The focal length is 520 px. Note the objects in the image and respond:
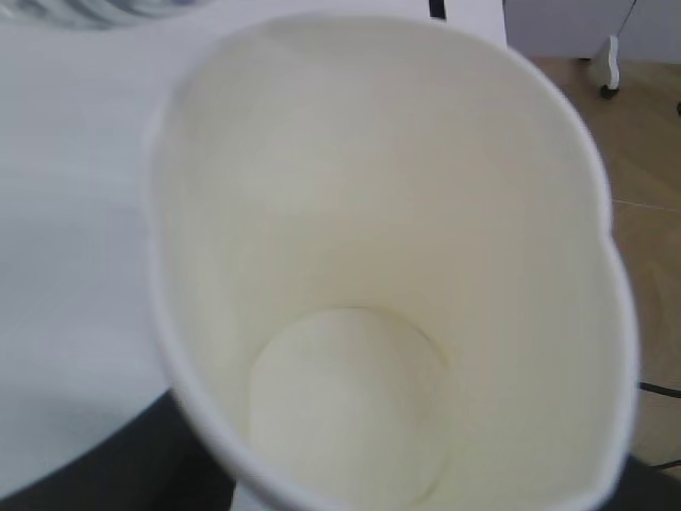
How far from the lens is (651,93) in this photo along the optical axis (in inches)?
72.86

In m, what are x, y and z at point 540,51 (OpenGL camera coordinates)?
(0.733, 0.685, -1.941)

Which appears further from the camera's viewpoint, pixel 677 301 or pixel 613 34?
pixel 613 34

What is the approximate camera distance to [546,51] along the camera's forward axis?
1939 mm

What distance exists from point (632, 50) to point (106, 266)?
2137 mm

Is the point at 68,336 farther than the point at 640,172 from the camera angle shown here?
No

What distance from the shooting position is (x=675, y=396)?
1105mm

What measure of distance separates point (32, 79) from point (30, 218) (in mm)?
140

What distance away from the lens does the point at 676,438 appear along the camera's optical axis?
3.478ft

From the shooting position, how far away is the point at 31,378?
0.781 feet

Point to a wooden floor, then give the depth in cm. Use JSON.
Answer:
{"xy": [648, 169], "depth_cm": 157.8}

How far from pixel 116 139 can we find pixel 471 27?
324mm

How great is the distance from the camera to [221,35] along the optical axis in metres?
0.44

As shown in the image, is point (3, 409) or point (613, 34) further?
point (613, 34)

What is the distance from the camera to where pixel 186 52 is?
422mm

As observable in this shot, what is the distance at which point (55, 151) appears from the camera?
0.34 metres

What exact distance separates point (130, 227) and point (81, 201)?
0.118ft

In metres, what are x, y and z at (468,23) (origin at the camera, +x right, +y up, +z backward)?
(0.117, 0.196, -0.482)
